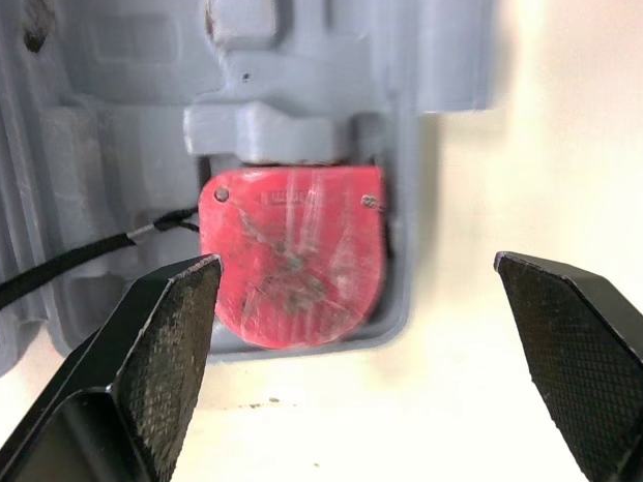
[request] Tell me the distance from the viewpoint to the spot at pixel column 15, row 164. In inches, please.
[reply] 5
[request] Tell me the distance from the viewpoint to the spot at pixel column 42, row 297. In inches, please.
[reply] 5
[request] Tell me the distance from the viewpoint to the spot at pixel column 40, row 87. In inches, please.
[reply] 5
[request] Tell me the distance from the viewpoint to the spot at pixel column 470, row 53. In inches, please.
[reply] 5
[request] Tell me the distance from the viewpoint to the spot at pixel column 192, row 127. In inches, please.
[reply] 5
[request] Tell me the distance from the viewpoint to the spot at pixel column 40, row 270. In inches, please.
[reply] 5
